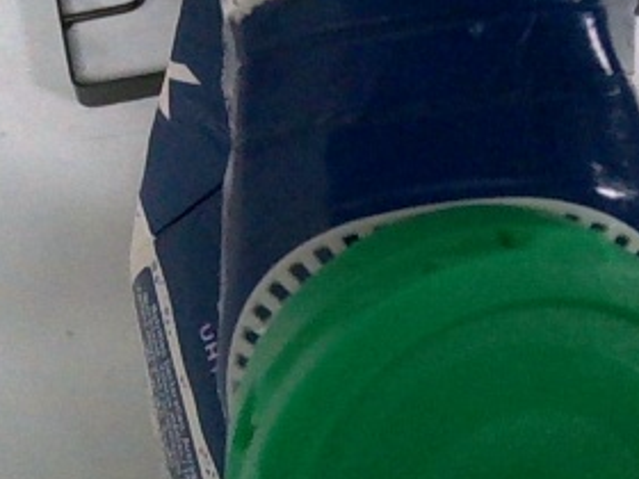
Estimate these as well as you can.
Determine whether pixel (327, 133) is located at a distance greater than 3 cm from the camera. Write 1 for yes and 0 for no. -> 1
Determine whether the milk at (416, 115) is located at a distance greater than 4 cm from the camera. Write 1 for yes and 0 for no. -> 1
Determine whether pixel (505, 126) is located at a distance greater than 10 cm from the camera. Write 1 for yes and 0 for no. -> 0
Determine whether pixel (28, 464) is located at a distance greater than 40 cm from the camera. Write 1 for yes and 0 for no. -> 0
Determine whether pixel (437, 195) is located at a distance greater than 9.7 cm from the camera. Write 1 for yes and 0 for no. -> 0
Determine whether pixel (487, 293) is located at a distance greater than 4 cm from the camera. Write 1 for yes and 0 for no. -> 1
